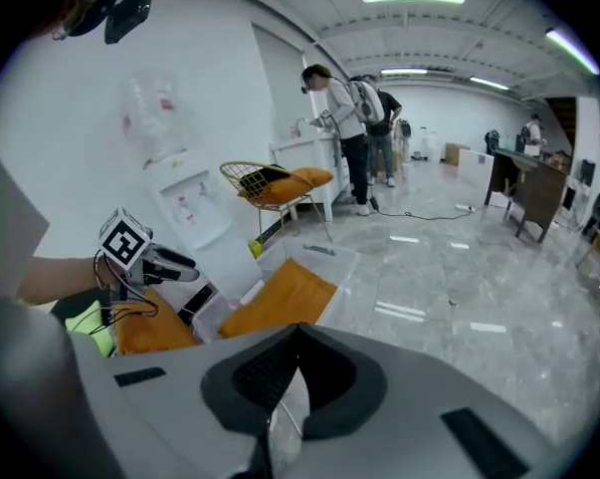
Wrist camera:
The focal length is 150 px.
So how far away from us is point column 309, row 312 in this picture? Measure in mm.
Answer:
The camera is 594 millimeters from point column 309, row 312.
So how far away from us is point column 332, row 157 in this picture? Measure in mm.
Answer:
The camera is 1396 millimeters from point column 332, row 157.
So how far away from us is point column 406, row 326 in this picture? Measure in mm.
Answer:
The camera is 540 millimeters from point column 406, row 326.
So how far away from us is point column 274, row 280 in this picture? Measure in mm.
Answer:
The camera is 753 millimeters from point column 274, row 280.
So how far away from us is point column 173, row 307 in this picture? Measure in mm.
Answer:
The camera is 733 millimeters from point column 173, row 307.
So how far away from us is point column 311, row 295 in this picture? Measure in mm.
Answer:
The camera is 669 millimeters from point column 311, row 295.
